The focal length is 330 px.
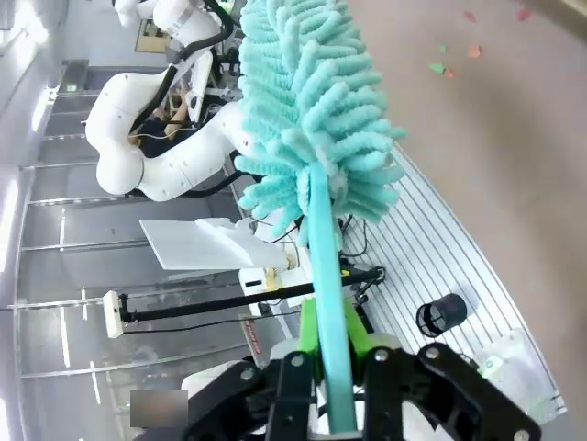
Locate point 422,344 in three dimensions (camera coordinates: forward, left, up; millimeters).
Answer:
(767, -346, -291)

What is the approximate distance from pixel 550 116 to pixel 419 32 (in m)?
0.315

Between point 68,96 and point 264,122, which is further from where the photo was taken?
point 68,96

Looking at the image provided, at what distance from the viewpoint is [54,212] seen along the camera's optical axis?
2.987m

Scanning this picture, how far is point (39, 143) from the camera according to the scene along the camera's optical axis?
330.6cm

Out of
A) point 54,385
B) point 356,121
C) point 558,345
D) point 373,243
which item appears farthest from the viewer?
point 54,385

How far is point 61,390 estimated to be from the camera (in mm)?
2048

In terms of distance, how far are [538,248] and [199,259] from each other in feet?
2.593

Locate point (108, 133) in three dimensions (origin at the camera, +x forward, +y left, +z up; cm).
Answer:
(67.9, 41.1, 22.1)

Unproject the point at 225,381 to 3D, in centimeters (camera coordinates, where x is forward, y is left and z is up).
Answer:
(9.6, 1.9, -4.8)

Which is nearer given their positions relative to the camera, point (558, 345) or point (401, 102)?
point (558, 345)

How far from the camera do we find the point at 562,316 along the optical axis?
36.8 cm

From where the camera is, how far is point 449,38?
1.601ft

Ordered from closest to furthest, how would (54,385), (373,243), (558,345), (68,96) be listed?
(558,345) < (373,243) < (54,385) < (68,96)

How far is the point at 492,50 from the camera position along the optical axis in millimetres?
419

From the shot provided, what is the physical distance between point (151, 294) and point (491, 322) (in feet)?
9.730

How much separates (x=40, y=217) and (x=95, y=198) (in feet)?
2.221

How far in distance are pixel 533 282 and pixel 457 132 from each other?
0.287 metres

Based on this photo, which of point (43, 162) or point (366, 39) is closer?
point (366, 39)

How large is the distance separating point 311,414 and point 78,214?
3.753 metres

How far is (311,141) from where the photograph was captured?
0.452 ft

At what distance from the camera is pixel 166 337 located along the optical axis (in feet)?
9.153

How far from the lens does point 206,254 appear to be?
928 mm
